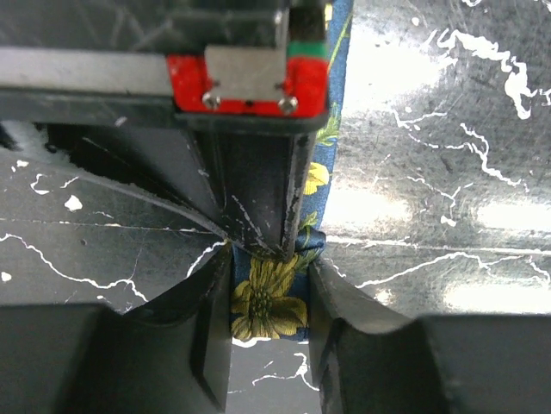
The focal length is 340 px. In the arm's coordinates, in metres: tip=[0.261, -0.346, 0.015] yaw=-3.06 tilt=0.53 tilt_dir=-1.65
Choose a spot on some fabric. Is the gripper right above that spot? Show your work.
Fabric: at (267, 306)
Spot straight below the gripper: (272, 253)
Error right in the image ~ -0.004 m
Error up in the image ~ -0.009 m
Image right, in the arm's axes = (cos(yaw), sin(yaw)) = (cos(-3.06), sin(-3.06)) = (-0.997, -0.082)
Image up, in the arm's axes = (-sin(yaw), cos(yaw)) = (0.082, -0.997)
Move = error right * image right + error up * image up = -0.004 * (-0.997, -0.082) + (-0.009) * (0.082, -0.997) = (0.003, 0.009) m
New position = tip + move = (0.261, -0.346) + (0.003, 0.009) = (0.264, -0.337) m
Distance to move = sqrt(0.003**2 + 0.009**2) = 0.009 m
Lined up (within 0.02 m)? 0.009 < 0.02, so yes
